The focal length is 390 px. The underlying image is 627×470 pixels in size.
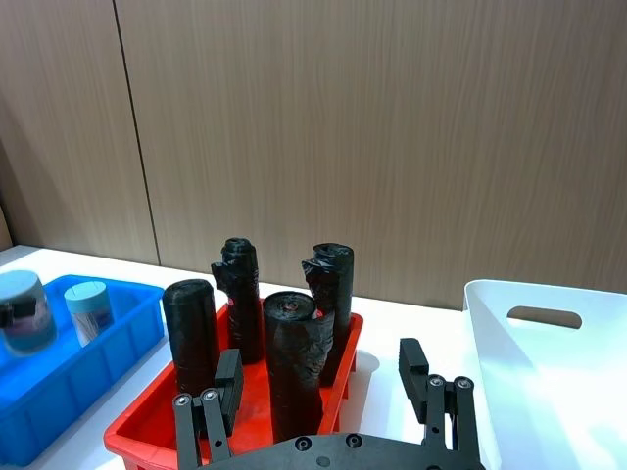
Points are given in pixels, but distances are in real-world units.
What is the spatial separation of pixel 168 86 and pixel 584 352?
688 millimetres

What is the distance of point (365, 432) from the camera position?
39.7 cm

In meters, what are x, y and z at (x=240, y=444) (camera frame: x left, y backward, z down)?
(0.071, -0.380, 0.207)

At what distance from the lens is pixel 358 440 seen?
0.357ft

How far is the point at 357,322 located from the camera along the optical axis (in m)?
0.457

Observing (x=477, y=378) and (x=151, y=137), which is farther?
(x=151, y=137)

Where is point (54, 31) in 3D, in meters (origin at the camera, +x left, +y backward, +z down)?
(0.436, -0.648, -0.346)

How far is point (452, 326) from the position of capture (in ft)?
1.867

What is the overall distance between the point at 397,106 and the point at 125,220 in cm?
55.2

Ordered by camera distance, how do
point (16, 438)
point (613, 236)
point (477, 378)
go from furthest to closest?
point (613, 236) > point (16, 438) > point (477, 378)

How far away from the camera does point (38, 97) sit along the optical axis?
0.707 m

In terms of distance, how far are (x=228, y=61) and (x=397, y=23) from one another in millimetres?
250

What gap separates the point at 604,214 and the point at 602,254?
5.5cm

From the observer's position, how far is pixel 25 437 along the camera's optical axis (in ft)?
1.163

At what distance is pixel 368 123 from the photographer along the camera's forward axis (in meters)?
0.545

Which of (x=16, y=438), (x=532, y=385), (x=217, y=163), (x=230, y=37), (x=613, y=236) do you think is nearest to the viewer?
(x=16, y=438)

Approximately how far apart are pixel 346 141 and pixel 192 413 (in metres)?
0.483

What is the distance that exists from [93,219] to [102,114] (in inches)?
8.68

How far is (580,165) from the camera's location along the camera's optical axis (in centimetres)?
48.0

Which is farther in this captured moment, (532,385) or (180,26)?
(180,26)

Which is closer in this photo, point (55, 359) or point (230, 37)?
point (55, 359)

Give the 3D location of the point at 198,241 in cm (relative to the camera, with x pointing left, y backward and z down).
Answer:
(21.1, -71.7, 1.1)

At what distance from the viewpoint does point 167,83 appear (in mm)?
622
